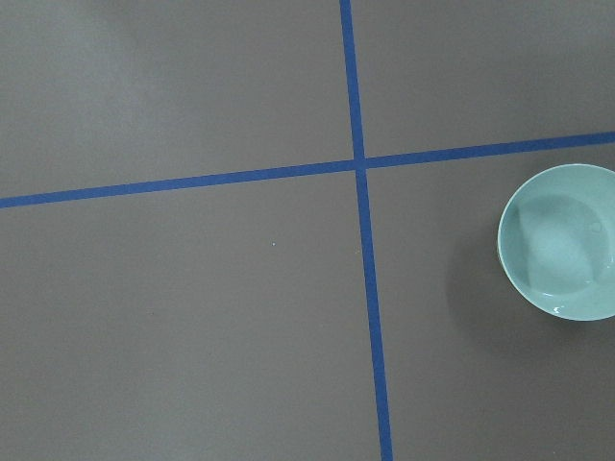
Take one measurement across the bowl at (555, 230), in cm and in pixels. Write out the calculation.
True size ≈ 12.3 cm
Edge pixels: (555, 167), (555, 315)
Size in pixels = 315 - 167 = 148 px
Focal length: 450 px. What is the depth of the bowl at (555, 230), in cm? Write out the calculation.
Depth = focal length × true size / size in pixels = 450 × 12.3 / 148 = 37.4 cm
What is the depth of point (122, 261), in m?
0.445
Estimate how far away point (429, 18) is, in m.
0.417
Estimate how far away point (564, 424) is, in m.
0.370
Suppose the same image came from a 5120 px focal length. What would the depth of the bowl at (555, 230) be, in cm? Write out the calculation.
Depth = focal length × true size / size in pixels = 5120 × 12.3 / 148 = 425.5 cm
